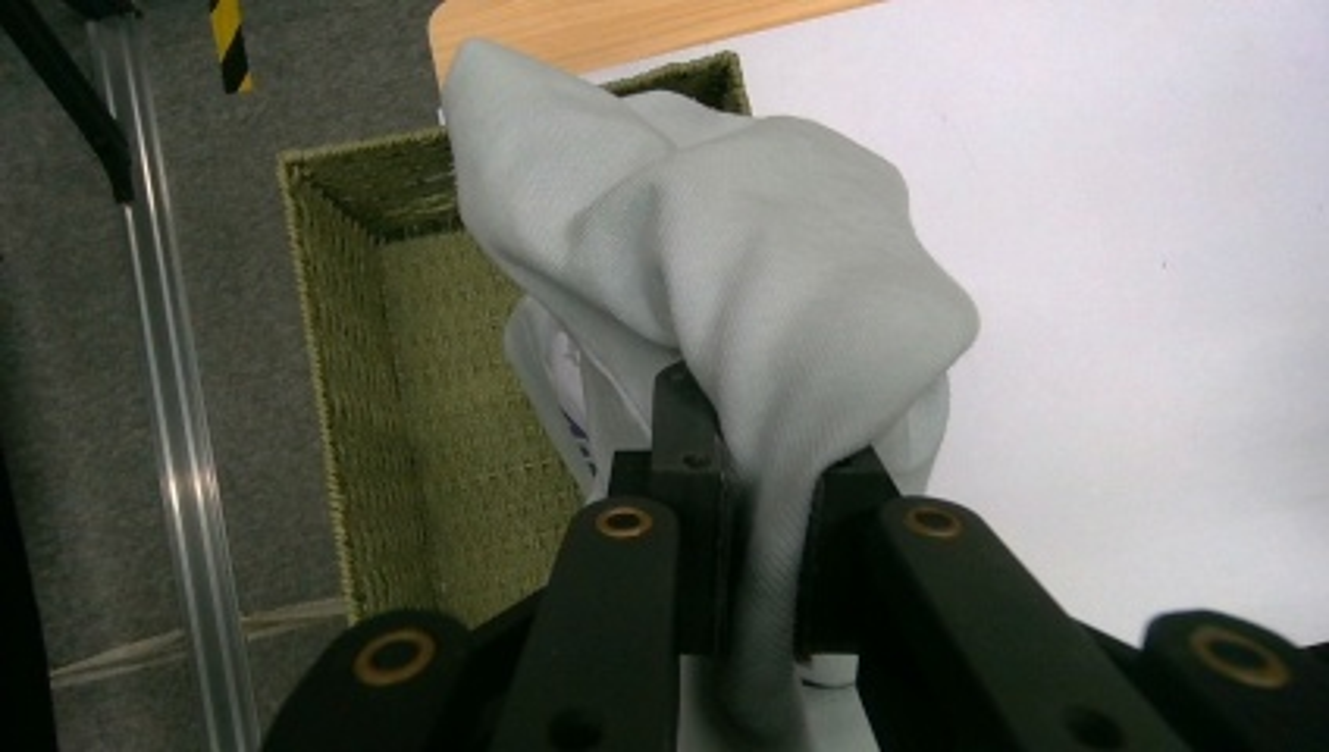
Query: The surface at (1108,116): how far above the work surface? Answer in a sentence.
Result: It's 0.000 metres up.
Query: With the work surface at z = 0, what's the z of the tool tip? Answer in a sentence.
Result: I'd estimate 0.352 metres.
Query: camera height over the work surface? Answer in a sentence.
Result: It's 0.465 metres up.
